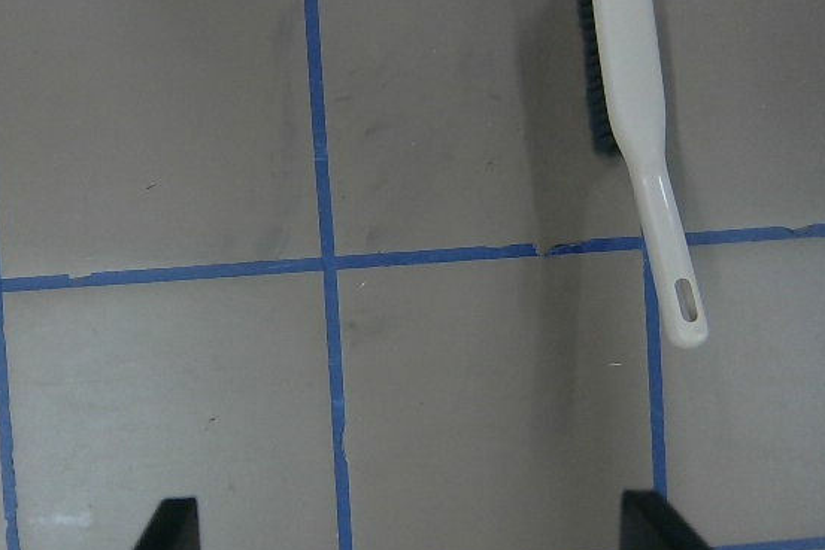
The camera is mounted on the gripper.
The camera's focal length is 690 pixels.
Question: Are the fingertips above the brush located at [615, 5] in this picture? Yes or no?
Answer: no

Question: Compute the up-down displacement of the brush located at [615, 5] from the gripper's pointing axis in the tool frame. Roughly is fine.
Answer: 199 mm up

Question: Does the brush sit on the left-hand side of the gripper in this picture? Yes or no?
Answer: no

